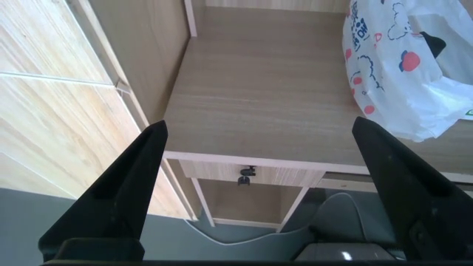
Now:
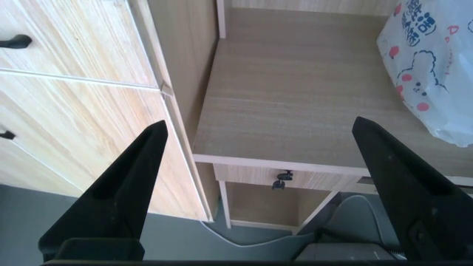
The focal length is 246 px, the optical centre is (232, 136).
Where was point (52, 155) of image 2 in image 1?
[27, 154]
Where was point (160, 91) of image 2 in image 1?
[115, 87]
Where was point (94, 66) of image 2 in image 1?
[48, 63]
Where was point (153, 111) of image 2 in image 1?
[113, 107]
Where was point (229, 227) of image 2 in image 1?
[213, 225]
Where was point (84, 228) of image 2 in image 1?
on the gripper
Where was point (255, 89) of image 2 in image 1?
[221, 86]
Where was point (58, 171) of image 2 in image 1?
[36, 171]
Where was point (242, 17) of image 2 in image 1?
[215, 16]
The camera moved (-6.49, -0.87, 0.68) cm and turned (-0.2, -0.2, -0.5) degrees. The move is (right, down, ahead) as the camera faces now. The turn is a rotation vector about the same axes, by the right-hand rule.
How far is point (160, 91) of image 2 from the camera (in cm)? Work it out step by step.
Match in image 1: (115, 87)
Lens distortion: small
Corrected for the turn = (115, 87) rotated by (0.2, 0.2, 0.5) degrees = (116, 85)
Disparity in x = 116 - 160 = -44 px
Pixels from centre = 116 - 232 = -116 px
Depth = (focal length · move right - pixels from centre · move ahead) / disparity = (246 · (-6.49) - (-116) · 0.68) / (-44) = (-1596.54 - (-78.88)) / (-44) = -1517.66 / (-44) = 34.5 cm
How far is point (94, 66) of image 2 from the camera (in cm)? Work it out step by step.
Match in image 1: (48, 63)
Lens distortion: small
Corrected for the turn = (48, 63) rotated by (0.2, 0.2, 0.5) degrees = (50, 61)
Disparity in x = 50 - 94 = -44 px
Pixels from centre = 50 - 232 = -182 px
Depth = (focal length · move right - pixels from centre · move ahead) / disparity = (246 · (-6.49) - (-182) · 0.68) / (-44) = (-1596.54 - (-123.76)) / (-44) = -1472.78 / (-44) = 33.5 cm
